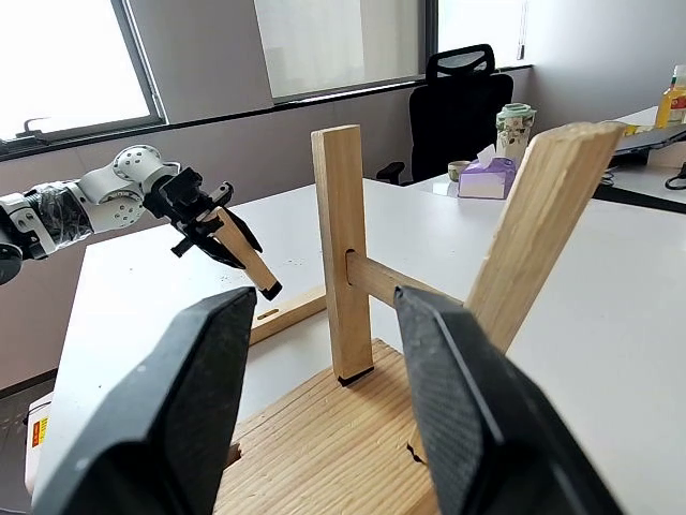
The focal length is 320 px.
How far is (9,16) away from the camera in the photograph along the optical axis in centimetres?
94.8

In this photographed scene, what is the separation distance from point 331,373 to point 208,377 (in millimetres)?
242

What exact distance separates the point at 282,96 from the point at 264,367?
4.631 ft

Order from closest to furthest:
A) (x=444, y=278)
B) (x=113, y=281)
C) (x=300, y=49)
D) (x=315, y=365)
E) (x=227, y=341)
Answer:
(x=227, y=341)
(x=315, y=365)
(x=444, y=278)
(x=113, y=281)
(x=300, y=49)

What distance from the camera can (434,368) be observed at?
0.074m

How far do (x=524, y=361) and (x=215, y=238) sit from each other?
33.7cm

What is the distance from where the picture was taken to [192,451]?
63 mm

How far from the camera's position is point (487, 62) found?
1436 millimetres

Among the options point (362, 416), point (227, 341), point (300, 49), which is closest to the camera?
point (227, 341)

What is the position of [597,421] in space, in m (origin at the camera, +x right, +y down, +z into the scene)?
(0.203, 0.113, 0.253)

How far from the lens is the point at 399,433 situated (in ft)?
0.788

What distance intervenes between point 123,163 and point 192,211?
4.39 inches

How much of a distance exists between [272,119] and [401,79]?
0.743m

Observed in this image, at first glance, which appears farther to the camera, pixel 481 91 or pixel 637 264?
pixel 481 91

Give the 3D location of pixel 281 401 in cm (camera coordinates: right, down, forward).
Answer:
(-4.8, 10.9, 28.4)

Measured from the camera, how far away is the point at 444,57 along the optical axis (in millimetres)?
1480

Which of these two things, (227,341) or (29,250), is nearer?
(227,341)

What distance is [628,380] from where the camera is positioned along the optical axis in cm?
27.9

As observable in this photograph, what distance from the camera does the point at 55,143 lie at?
3.487 ft

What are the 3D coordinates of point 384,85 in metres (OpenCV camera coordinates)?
(0.230, -0.919, 1.573)

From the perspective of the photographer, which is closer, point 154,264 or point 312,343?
point 312,343

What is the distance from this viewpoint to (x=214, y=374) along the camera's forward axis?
73 mm

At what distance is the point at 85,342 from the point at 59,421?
5.47 inches
